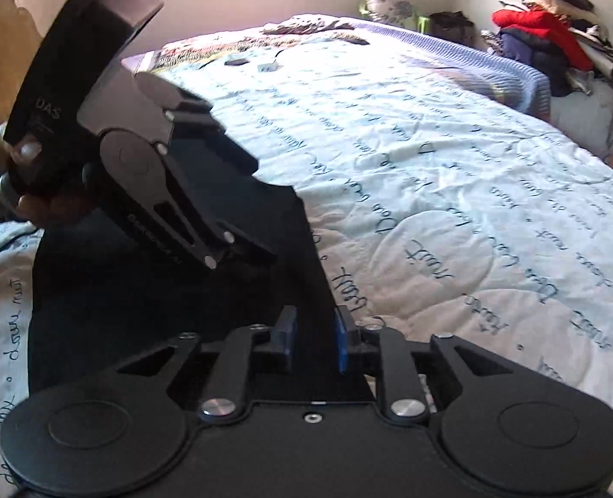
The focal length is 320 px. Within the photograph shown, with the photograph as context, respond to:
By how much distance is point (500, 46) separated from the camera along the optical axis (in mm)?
1362

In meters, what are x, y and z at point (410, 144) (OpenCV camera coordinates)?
(0.124, -0.124, 0.354)

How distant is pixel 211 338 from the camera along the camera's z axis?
0.169 metres

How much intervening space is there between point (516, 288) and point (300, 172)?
8.92 inches

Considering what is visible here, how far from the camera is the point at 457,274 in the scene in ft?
0.705

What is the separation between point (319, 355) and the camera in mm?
163

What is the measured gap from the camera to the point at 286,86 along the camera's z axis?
53.1 centimetres

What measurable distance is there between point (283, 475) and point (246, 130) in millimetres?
407

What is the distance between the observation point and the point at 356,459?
45 millimetres

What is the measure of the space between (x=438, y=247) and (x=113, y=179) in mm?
223

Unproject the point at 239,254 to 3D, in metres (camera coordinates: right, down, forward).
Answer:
(-0.040, 0.003, 0.188)

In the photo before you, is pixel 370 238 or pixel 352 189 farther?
pixel 352 189

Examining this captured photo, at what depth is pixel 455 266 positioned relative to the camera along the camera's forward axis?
0.723ft

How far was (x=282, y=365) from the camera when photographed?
8.9 centimetres

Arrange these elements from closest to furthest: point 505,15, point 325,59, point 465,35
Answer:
point 325,59, point 505,15, point 465,35

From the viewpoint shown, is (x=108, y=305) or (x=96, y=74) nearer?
(x=96, y=74)

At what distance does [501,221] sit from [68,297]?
37.2 centimetres

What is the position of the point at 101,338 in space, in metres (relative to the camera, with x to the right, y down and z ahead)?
(-0.130, 0.057, 0.166)

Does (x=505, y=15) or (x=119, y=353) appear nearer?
(x=119, y=353)

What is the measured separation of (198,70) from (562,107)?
1899 mm

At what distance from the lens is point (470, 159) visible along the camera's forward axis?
0.336m

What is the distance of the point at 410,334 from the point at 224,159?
192 millimetres

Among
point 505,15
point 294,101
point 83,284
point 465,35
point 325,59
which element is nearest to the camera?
point 83,284
